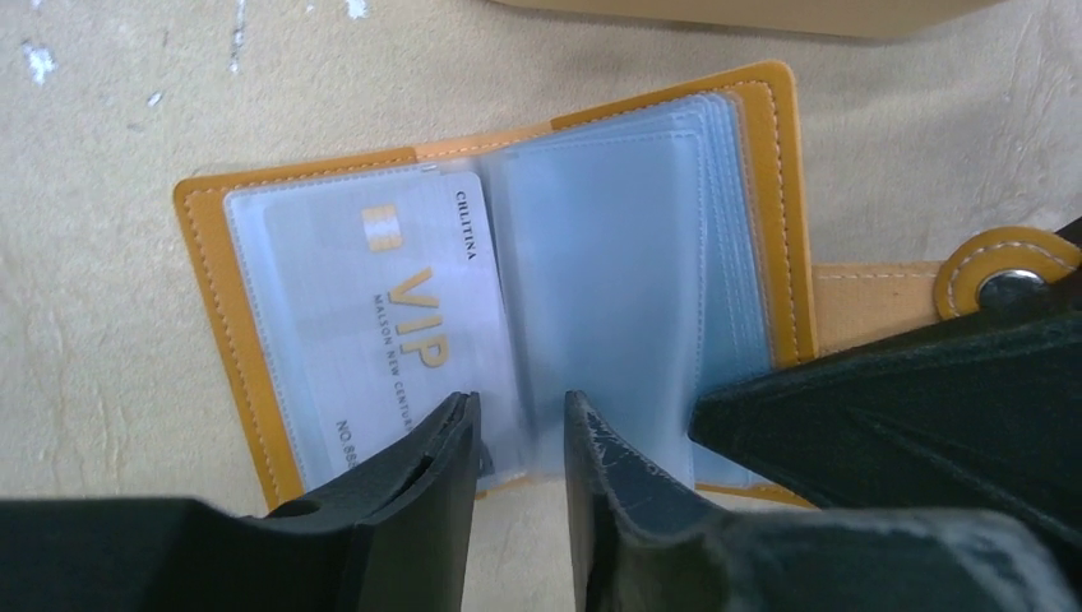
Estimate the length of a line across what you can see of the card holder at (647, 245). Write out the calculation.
Physical size: about 14.1 cm
Edge pixels: (233, 391), (807, 275)
Apparent size = sqrt((807 - 233)^2 + (391 - 275)^2) = 586 px
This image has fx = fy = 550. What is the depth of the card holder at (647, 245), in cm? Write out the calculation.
Distance = focal length * physical size / apparent size = 550 * 14.1 / 586 = 13.2 cm
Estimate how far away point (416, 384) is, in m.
0.145
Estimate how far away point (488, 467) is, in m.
0.154
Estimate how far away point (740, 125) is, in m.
0.108
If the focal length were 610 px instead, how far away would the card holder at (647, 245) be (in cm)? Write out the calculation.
Distance = focal length * physical size / apparent size = 610 * 14.1 / 586 = 14.7 cm
